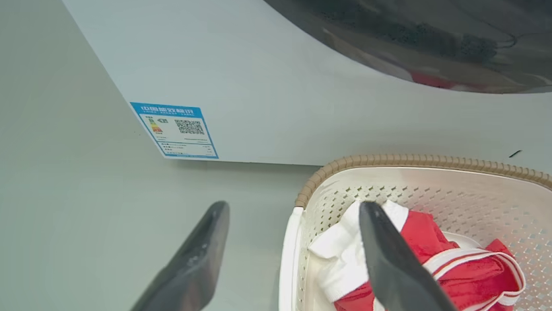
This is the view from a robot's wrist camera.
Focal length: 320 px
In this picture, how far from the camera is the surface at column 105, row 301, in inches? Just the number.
14.5
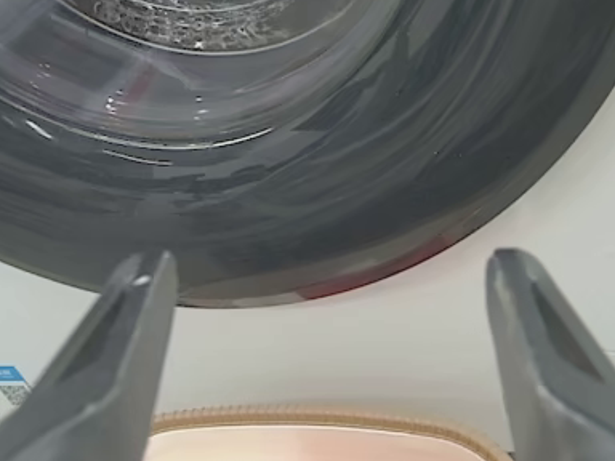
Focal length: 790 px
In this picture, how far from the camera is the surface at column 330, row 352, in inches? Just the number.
20.5
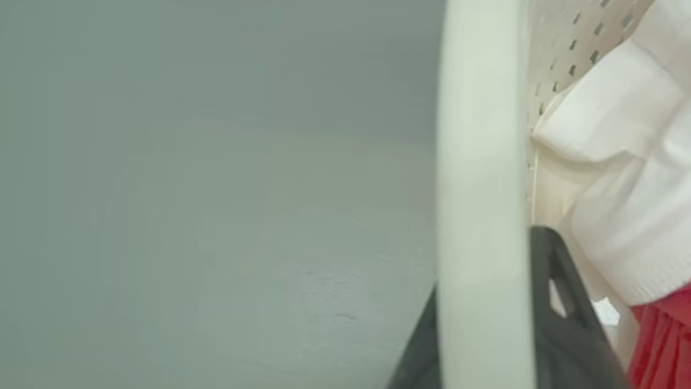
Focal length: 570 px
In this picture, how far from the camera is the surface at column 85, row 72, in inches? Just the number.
10.9
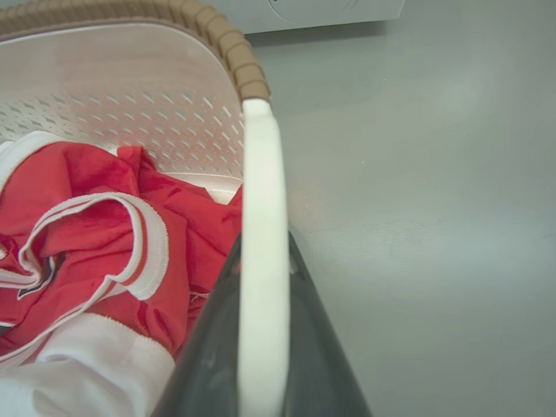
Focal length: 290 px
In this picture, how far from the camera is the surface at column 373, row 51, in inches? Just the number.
13.7
